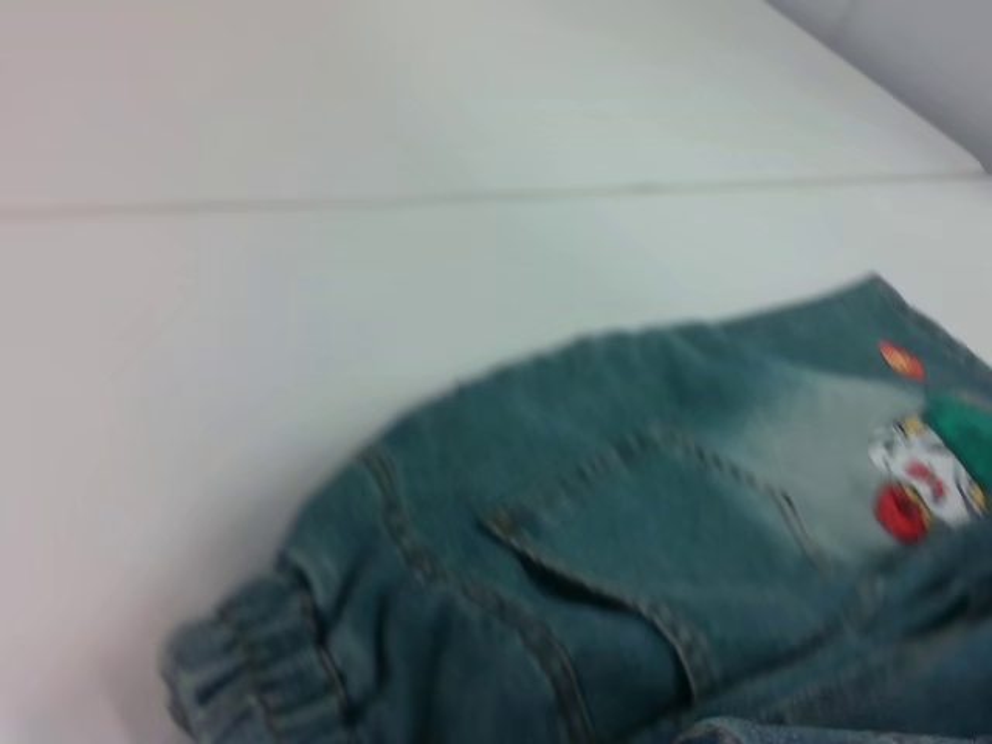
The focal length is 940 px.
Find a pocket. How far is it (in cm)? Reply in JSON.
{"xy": [659, 530], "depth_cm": 35.2}
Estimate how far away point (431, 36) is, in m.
0.656
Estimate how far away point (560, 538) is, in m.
0.328
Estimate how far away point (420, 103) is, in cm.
57.5
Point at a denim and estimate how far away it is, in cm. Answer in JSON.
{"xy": [622, 541], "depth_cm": 33.9}
